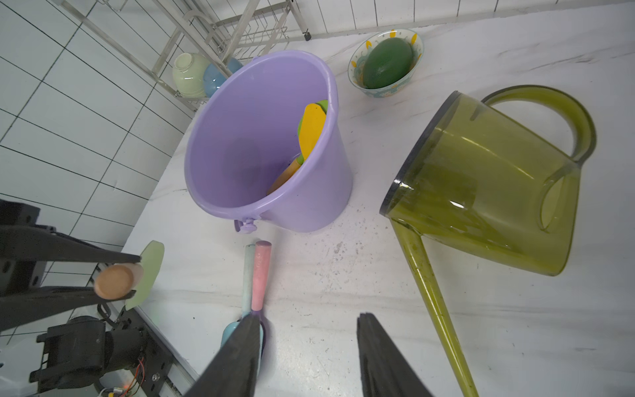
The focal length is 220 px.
> If the purple shovel at (262,275) were shoved straight toward the can at (488,192), which way would it slide in the camera's view, right or left?
Right
> Suppose someone exchanges the positions of the can at (488,192) and the purple shovel at (262,275); where would the purple shovel at (262,275) sit relative to the can at (488,192) in the photo, left or right?
Right
> Suppose a sound pulse were emitted from the camera. Which would it hit sooner, the can at (488,192) or the purple shovel at (262,275)?
The can
> If the items were listed from top to bottom as they appear in the image, would the can at (488,192) come before the purple shovel at (262,275)?
Yes
